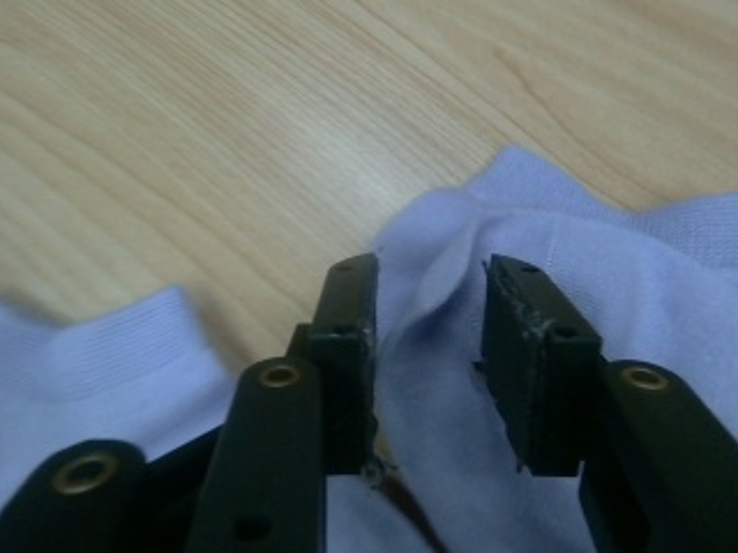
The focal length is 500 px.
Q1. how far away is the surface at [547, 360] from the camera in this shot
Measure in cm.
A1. 7.1 centimeters.

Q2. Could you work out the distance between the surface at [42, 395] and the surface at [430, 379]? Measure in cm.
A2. 9.1 centimeters.

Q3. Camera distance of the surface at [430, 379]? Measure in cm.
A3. 9.7 centimeters.

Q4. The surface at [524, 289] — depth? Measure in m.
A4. 0.085 meters.

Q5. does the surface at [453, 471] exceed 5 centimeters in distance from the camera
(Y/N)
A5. Y.

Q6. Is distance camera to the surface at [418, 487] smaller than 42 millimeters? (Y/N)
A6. N.

